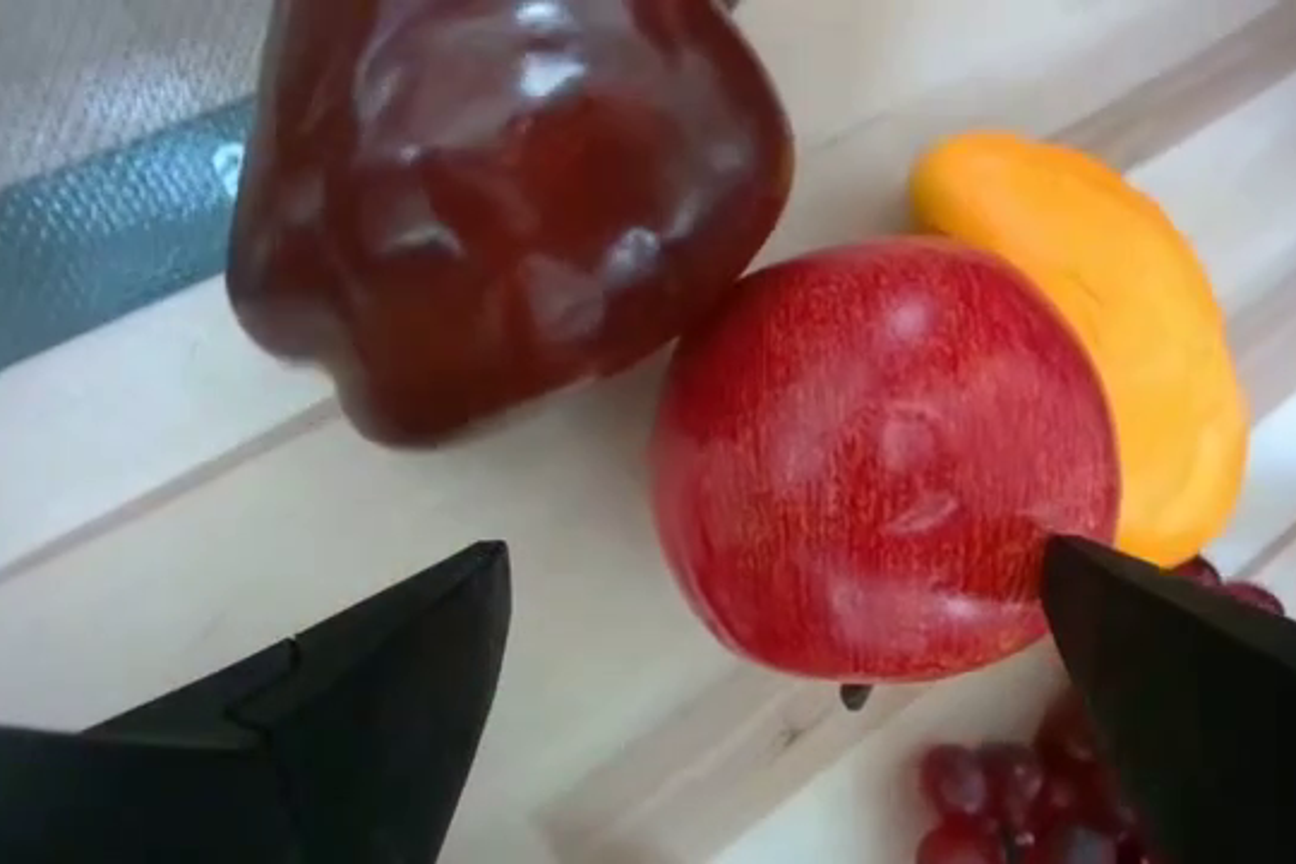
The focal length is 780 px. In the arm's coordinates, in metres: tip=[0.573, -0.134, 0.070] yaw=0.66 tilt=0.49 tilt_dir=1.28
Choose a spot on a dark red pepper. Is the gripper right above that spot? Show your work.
Dark red pepper: at (495, 195)
Going straight down, the gripper lands at: (773, 573)
Offset right in the picture ≈ -0.038 m
Offset up in the picture ≈ 0.049 m
Picture right, in the arm's axes = (cos(yaw), sin(yaw)) = (cos(0.66), sin(0.66)) = (0.790, 0.613)
Picture up, in the arm's axes = (-sin(yaw), cos(yaw)) = (-0.613, 0.790)
Move = offset right · picture right + offset up · picture up = -0.038 · (0.790, 0.613) + 0.049 · (-0.613, 0.790) = (-0.060, 0.015) m
New position = tip + move = (0.573, -0.134) + (-0.060, 0.015) = (0.513, -0.119) m
Length of the move = √((-0.060)² + 0.015²) = 0.062 m
Lined up (within 0.02 m)? 0.062 ≥ 0.02, so no
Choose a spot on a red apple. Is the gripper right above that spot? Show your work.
Red apple: at (889, 457)
Going straight down, the gripper lands at: (773, 573)
Offset right in the picture ≈ 0.013 m
Offset up in the picture ≈ 0.017 m
Picture right, in the arm's axes = (cos(yaw), sin(yaw)) = (cos(0.66), sin(0.66)) = (0.790, 0.613)
Picture up, in the arm's axes = (-sin(yaw), cos(yaw)) = (-0.613, 0.790)
Move = offset right · picture right + offset up · picture up = 0.013 · (0.790, 0.613) + 0.017 · (-0.613, 0.790) = (0.000, 0.021) m
New position = tip + move = (0.573, -0.134) + (0.000, 0.021) = (0.573, -0.113) m
Length of the move = √(0.000² + 0.021²) = 0.021 m
Lined up (within 0.02 m)? 0.021 ≥ 0.02, so no
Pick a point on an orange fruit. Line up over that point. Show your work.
Orange fruit: at (1107, 313)
Going straight down, the gripper lands at: (773, 573)
Offset right in the picture ≈ 0.083 m
Offset up in the picture ≈ 0.040 m
Picture right, in the arm's axes = (cos(yaw), sin(yaw)) = (cos(0.66), sin(0.66)) = (0.790, 0.613)
Picture up, in the arm's axes = (-sin(yaw), cos(yaw)) = (-0.613, 0.790)
Move = offset right · picture right + offset up · picture up = 0.083 · (0.790, 0.613) + 0.040 · (-0.613, 0.790) = (0.041, 0.082) m
New position = tip + move = (0.573, -0.134) + (0.041, 0.082) = (0.614, -0.052) m
Length of the move = √(0.041² + 0.082²) = 0.092 m
Lined up before the move (within 0.02 m)? 0.092 ≥ 0.02, so no
